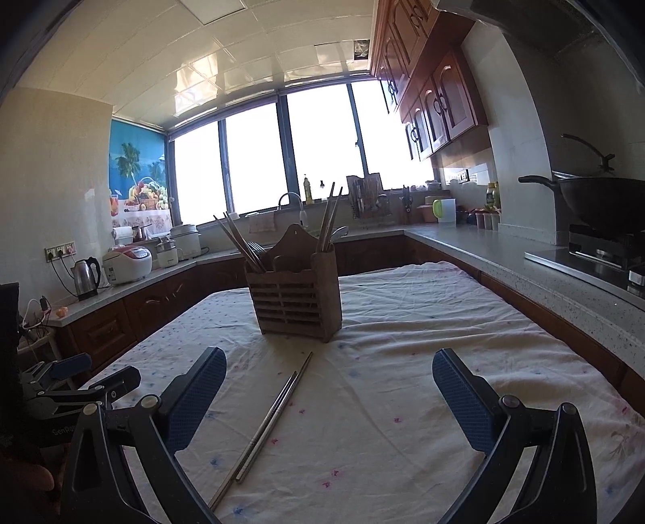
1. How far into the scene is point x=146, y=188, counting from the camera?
approx. 177.9 cm
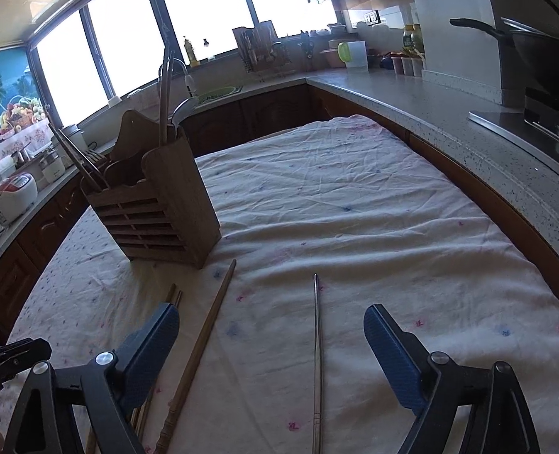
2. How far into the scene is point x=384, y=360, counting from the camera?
approx. 8.4 cm
